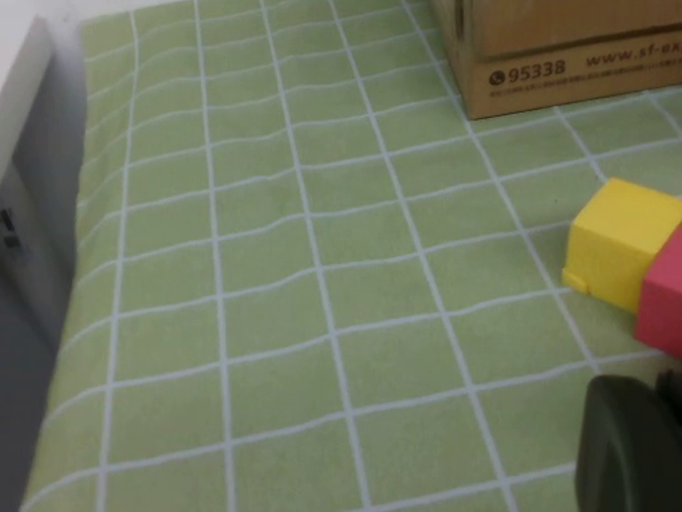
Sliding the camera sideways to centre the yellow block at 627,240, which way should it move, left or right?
Right.
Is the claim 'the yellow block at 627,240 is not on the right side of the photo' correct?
No.
